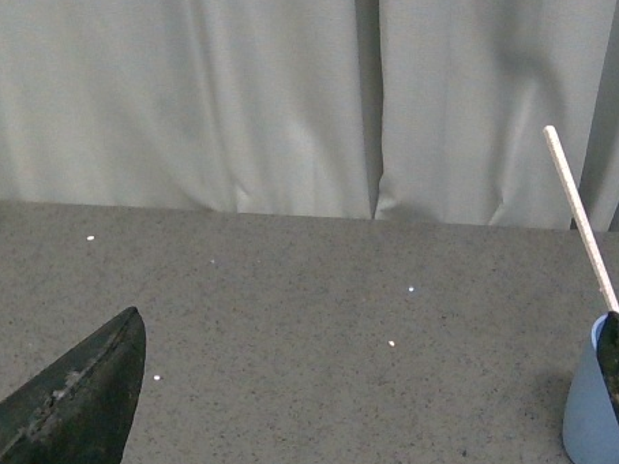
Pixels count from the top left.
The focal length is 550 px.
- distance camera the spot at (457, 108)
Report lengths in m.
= 0.564
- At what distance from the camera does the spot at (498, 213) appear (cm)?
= 63.1
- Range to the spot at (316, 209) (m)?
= 0.646
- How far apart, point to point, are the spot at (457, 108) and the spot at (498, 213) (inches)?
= 5.6
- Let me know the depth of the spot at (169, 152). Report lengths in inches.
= 24.1
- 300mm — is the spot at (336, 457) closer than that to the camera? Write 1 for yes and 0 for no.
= 0
